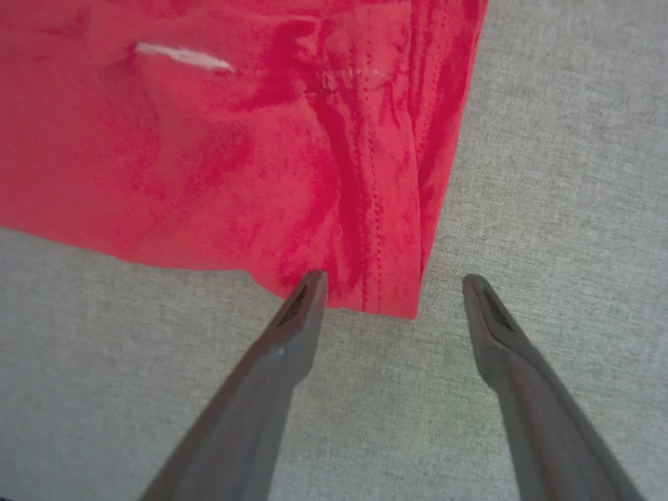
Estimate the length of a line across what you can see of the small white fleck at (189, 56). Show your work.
Physical span: about 3.2 cm
Opposite edges: (137, 43), (232, 68)
Apparent span = sqrt((232 - 137)^2 + (68 - 43)^2) = 98 px
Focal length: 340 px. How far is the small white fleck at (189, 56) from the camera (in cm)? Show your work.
Depth = focal length * physical span / apparent span = 340 * 3.2 / 98 = 11.1 cm
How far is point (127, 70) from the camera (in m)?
0.110
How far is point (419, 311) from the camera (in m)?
0.118
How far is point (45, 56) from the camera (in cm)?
11.5
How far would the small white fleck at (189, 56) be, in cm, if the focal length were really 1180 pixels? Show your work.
Depth = focal length * physical span / apparent span = 1180 * 3.2 / 98 = 38.5 cm
